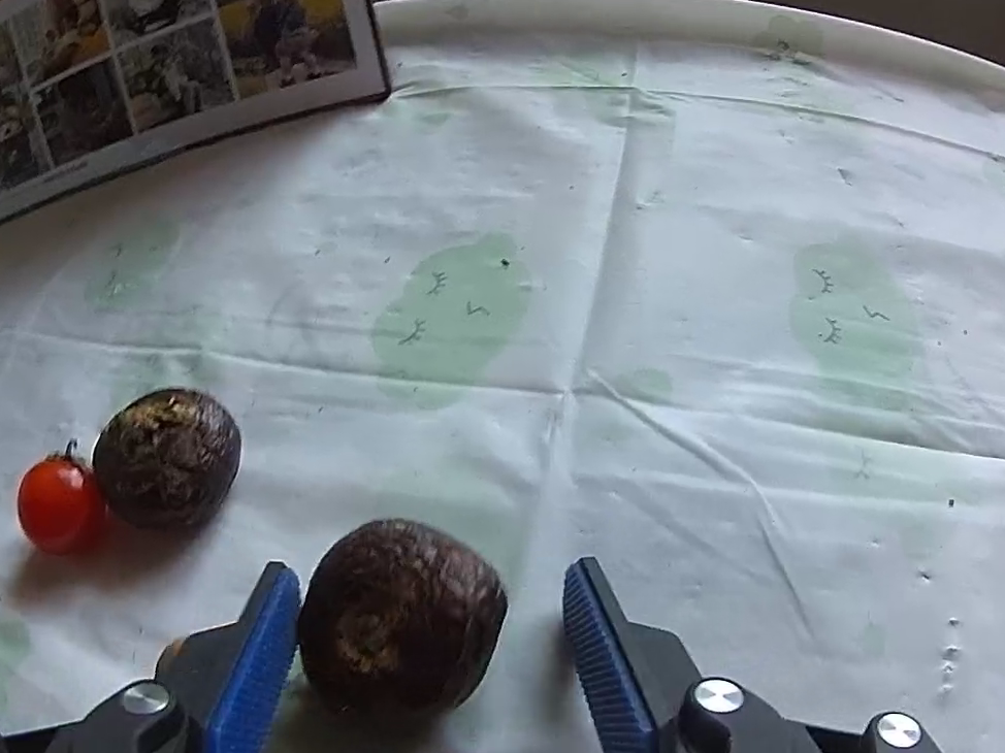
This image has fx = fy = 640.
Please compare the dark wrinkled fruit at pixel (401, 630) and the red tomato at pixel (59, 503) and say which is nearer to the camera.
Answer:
The dark wrinkled fruit.
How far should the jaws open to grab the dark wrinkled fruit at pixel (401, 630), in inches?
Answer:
1.4 inches.
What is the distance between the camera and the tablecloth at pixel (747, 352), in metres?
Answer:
0.155 metres.
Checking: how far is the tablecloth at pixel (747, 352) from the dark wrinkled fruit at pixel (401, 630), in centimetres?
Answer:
11.6 centimetres.
